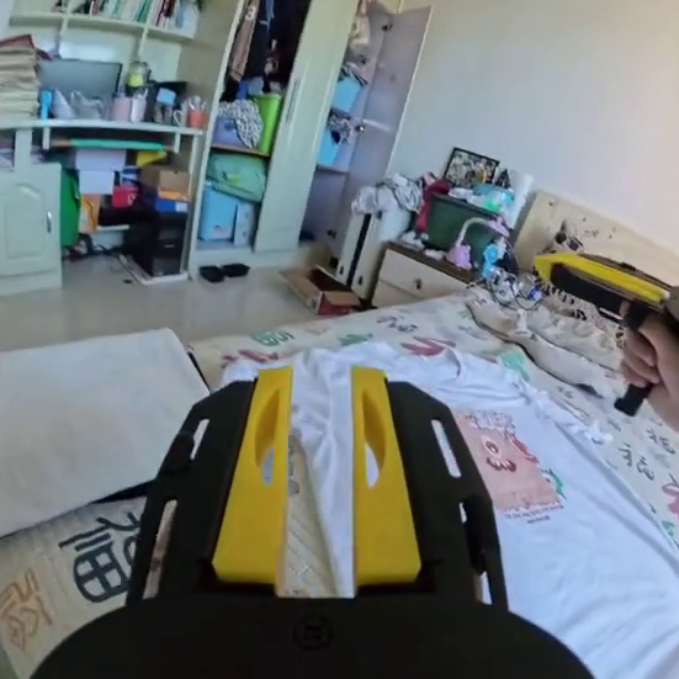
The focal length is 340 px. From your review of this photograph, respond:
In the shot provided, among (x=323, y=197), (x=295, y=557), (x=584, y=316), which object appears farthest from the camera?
(x=323, y=197)

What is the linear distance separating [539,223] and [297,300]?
1.568m

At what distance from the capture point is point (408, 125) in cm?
228.4

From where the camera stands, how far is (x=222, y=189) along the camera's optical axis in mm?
2035

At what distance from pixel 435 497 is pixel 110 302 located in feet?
6.473

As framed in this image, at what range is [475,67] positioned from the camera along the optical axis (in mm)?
1867

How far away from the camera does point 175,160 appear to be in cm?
179.7

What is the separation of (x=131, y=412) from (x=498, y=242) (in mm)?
1938

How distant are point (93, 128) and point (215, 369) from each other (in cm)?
181.4

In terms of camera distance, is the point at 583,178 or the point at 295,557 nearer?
the point at 295,557

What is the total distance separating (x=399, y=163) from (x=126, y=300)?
209.0 centimetres

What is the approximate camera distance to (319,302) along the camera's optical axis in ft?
6.563

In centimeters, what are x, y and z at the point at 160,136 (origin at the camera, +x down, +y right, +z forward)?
(-119.9, -102.2, 165.2)

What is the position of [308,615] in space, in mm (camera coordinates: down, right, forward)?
(45, -5, 45)

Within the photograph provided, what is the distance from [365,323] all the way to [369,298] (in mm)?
1302

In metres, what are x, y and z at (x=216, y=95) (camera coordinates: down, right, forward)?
(-1.378, -0.672, 1.588)

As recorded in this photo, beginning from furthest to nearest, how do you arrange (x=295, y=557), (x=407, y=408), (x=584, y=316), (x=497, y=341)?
(x=584, y=316) > (x=497, y=341) > (x=295, y=557) > (x=407, y=408)

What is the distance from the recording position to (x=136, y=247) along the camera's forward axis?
6.435 feet

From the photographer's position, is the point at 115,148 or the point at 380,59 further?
the point at 380,59

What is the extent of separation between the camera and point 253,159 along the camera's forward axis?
206.2cm

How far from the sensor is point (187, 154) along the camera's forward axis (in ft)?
5.755

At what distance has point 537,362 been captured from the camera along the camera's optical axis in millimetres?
955

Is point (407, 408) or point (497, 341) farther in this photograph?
point (497, 341)
